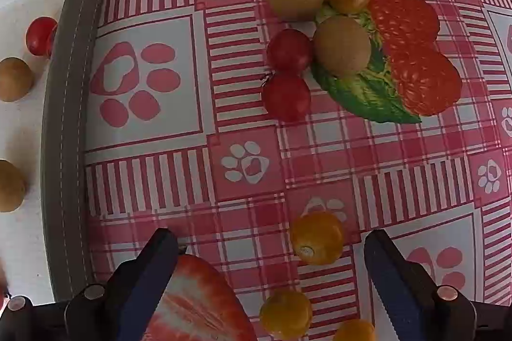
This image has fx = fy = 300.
Suppose the fingers open to 4 centimeters. Is the red tomato at pixel <286, 98> narrow enough to slip between them?

yes

To place the red tomato at pixel <286, 98> at the yellow cherry tomato at pixel <286, 314>, would a person move it down or up in the picture?

down

